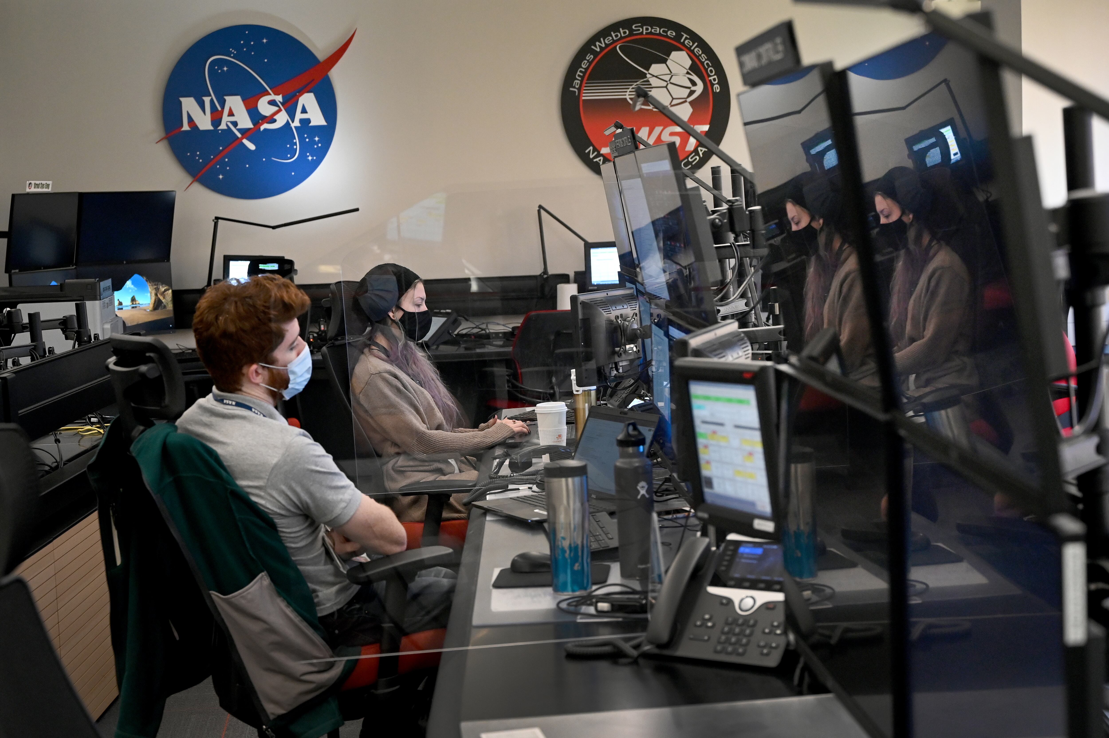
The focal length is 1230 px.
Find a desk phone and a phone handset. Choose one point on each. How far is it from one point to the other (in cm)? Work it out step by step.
Desk phone: pixel (728, 604), depth ~ 196.0 cm
Phone handset: pixel (675, 589), depth ~ 196.9 cm
Difference across the image ~ 8.5 cm
Depth difference = 196.9 - 196.0 = 0.9 cm
Straight-line distance = sqrt(difference across the image**2 + depth difference**2) = sqrt(8.5**2 + 0.9**2) = 8.5 cm
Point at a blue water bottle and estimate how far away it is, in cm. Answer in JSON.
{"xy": [568, 525], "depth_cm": 217.6}
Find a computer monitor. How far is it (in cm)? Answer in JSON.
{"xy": [667, 232], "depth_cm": 261.1}
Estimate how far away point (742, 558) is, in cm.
196.2
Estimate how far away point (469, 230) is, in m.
3.85
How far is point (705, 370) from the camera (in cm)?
189.0
